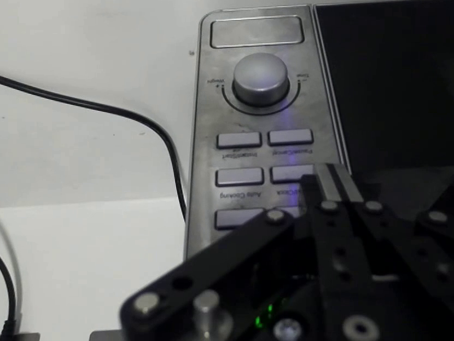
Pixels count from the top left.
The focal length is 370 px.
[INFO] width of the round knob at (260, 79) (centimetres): 3.0
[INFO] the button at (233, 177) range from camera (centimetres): 18.2
